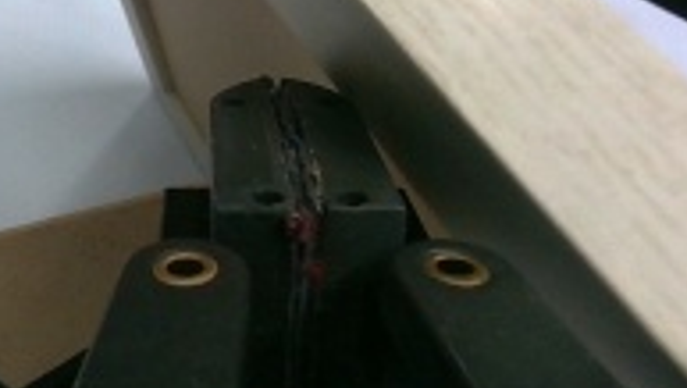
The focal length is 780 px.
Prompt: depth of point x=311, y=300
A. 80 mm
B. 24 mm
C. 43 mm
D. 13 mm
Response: A.

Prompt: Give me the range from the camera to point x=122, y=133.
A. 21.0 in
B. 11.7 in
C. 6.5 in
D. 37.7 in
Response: B.

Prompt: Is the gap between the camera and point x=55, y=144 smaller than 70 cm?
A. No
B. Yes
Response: B.

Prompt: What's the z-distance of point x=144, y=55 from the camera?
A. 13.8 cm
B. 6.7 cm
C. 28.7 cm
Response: C.

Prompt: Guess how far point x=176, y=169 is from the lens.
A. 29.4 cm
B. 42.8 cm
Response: A.

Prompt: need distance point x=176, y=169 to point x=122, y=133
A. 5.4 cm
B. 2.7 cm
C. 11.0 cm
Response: B.

